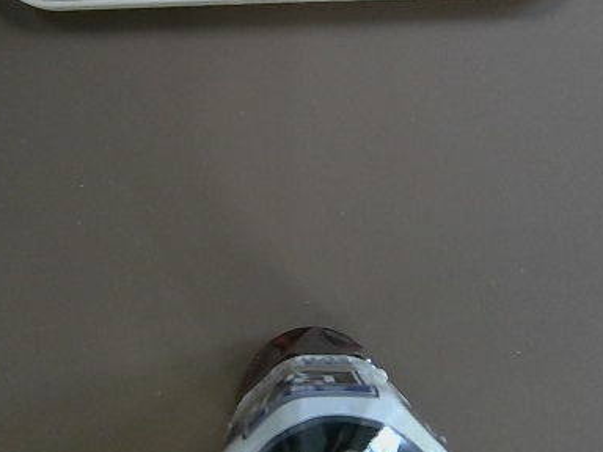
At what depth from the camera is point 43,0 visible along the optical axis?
0.352 metres

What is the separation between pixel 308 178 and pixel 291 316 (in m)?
0.068

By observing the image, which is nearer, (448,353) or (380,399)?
(380,399)

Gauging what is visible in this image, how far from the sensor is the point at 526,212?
1.192 feet

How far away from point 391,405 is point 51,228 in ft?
0.740

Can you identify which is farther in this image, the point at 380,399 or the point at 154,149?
the point at 154,149

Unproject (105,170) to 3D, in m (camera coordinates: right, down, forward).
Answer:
(-0.097, -0.028, 0.357)

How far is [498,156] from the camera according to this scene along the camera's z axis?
36.5cm

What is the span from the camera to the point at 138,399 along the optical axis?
34.9 cm

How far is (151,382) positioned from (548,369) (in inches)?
7.53

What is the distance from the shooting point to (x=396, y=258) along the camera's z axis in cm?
35.9

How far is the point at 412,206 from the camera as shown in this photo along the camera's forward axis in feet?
1.185

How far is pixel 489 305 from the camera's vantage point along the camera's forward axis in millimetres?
359

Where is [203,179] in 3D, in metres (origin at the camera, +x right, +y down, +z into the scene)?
(-0.049, -0.023, 0.358)

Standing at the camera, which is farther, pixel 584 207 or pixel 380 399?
pixel 584 207

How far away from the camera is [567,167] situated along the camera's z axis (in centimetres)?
36.6

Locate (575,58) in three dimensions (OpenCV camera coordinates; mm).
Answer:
(140, -86, 370)

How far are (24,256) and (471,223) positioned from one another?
0.722 feet

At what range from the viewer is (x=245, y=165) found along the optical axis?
14.16 inches

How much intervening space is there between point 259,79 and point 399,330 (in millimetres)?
142

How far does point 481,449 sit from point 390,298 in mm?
82
